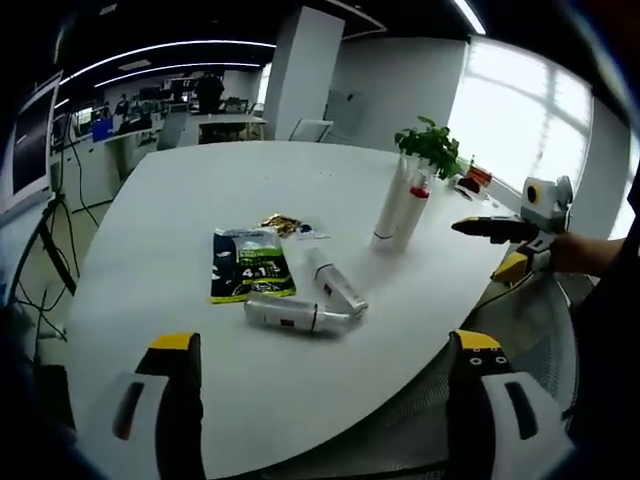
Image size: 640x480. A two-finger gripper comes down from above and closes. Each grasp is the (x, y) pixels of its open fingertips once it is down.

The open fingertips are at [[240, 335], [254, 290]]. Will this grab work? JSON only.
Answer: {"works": false, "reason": "off_balance"}

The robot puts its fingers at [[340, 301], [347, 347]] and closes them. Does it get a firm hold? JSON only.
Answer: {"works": false, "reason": "off_balance"}

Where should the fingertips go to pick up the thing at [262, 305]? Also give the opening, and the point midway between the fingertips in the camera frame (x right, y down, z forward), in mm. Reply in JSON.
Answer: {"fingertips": [[290, 294], [323, 350]], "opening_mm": 90, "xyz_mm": [-24, 100, 245]}

